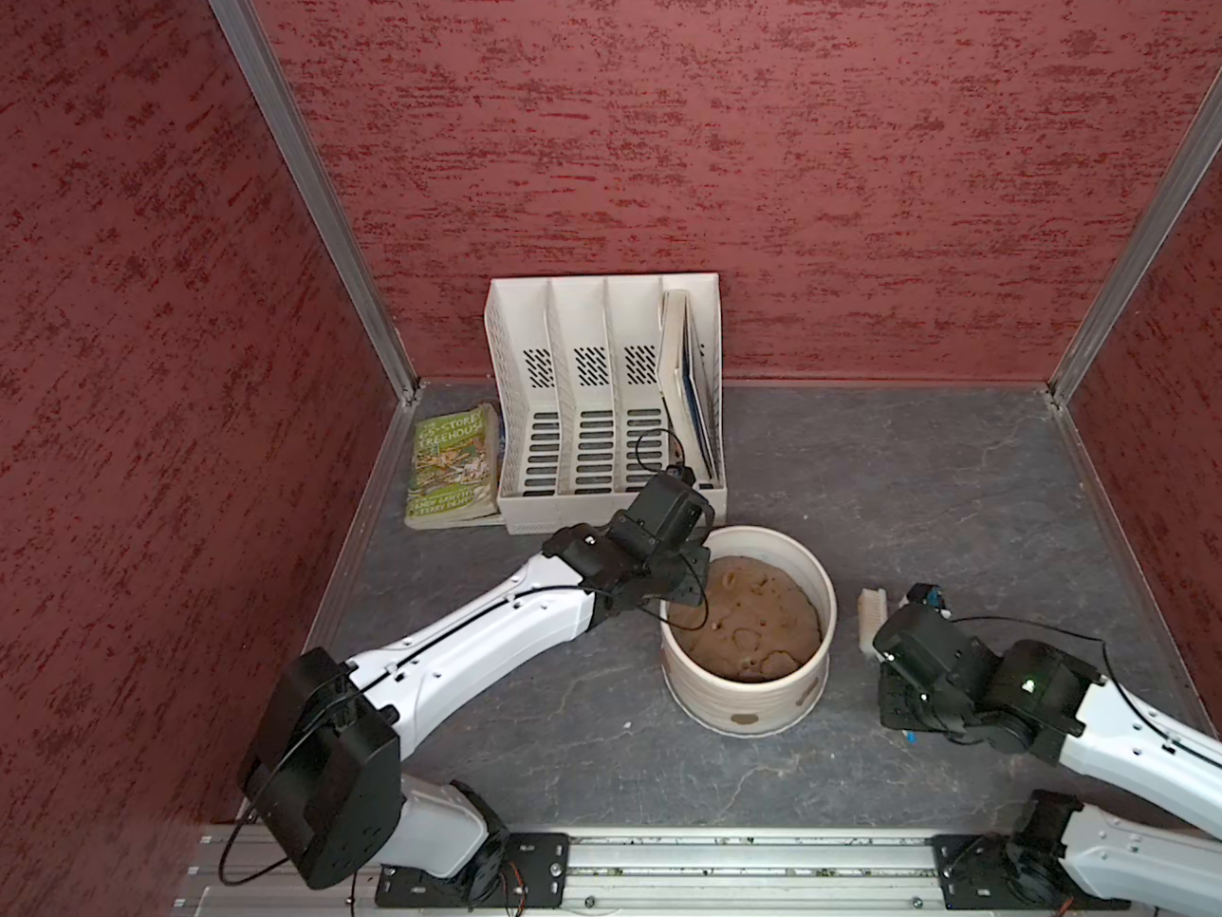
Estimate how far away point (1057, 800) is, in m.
0.68
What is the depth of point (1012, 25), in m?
0.81
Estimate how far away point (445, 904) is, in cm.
73.2
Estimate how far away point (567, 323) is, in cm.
104.6
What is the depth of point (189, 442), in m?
0.75
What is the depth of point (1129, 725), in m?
0.50
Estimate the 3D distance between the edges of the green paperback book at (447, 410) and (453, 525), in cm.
21.4
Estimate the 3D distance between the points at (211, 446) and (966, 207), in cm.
102.7
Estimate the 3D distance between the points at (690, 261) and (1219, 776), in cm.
88.2
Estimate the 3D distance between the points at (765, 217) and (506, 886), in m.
0.91
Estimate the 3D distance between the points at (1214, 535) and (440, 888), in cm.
102.1
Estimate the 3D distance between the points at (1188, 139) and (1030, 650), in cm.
77.4
